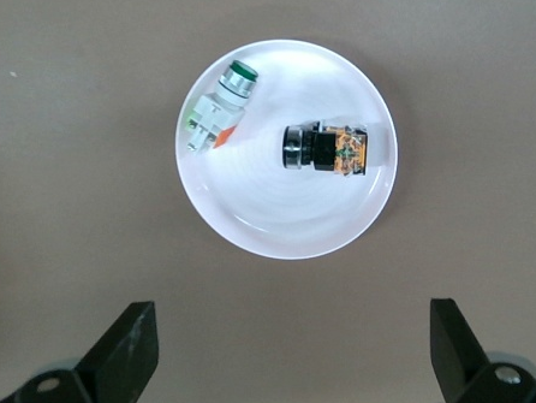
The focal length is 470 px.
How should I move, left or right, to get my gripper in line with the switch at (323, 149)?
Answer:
right
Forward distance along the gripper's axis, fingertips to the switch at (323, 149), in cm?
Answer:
20.8 cm
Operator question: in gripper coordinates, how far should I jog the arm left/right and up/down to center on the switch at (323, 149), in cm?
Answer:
1.3 cm to the right, then 2.8 cm up
